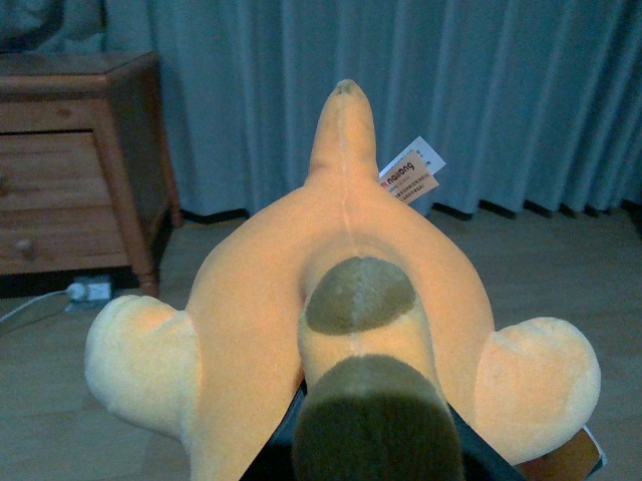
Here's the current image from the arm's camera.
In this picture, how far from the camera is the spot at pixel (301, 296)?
Maybe 4.7 in.
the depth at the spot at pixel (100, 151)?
Its depth is about 30.8 in.
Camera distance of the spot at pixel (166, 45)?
Close to 40.2 in.
